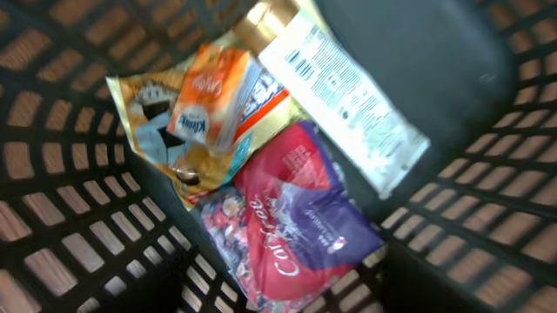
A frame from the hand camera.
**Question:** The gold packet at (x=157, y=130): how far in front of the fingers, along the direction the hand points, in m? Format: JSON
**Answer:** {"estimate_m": 0.144}

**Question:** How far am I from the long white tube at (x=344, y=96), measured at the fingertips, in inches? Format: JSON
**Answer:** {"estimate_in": 6.7}

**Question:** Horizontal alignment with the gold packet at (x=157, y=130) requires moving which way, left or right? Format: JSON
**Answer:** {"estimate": "left"}

